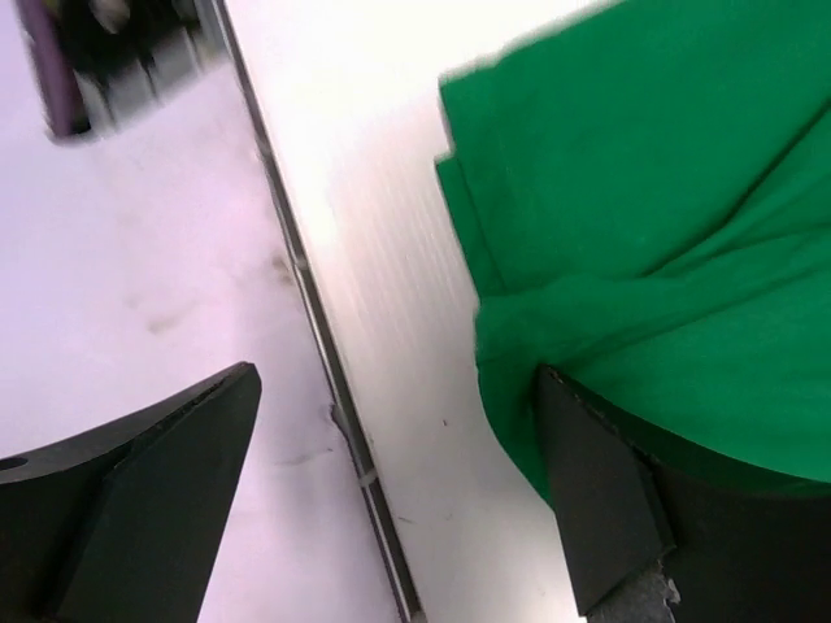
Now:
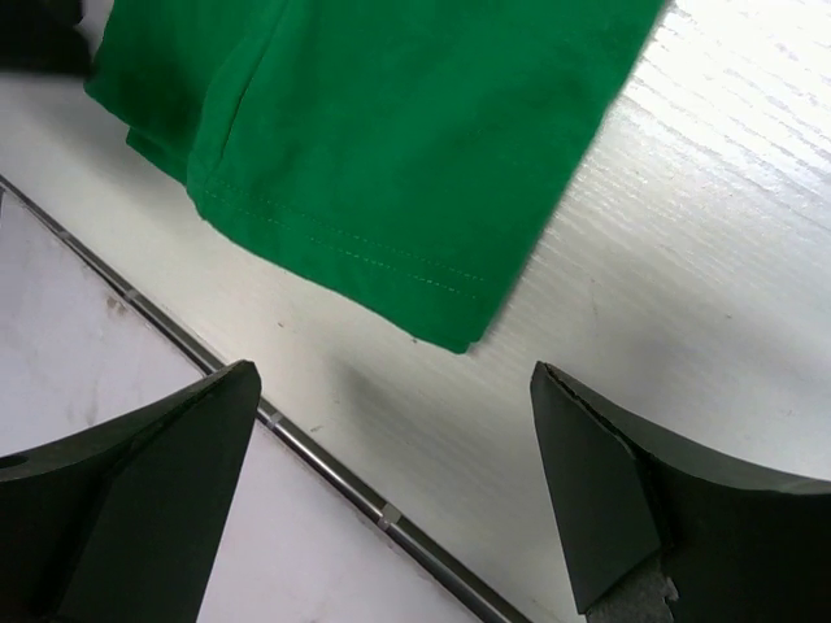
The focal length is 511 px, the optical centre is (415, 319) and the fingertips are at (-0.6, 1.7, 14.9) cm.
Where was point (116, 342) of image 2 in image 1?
[252, 296]
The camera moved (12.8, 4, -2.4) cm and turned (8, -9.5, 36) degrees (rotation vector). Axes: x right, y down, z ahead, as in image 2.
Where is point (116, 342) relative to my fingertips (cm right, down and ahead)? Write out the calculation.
In image 1: (252, 296)
Lens distortion: small
Without the rotation = (252, 296) rotated by (-8, 9.5, -36) degrees = (373, 436)
Parallax in x = 373 - 116 = 257 px
Pixels from centre = 373 - 415 = -42 px
Depth = (focal length * move right - pixels from centre * move ahead) / parallax = (511 * 12.8 - (-42) * (-2.4)) / 257 = (6540.8 - 100.8) / 257 = 6440 / 257 = 25.1 cm
Right of the camera: about -14.9 cm
Down from the camera: about 1.1 cm
Offset = (right, down, depth) - fingertips = (-14.9, 1.1, 25.1) - (-0.6, 1.7, 14.9) = (-14.3, -0.6, 10.2) cm
Is that point where the fingertips would close? no
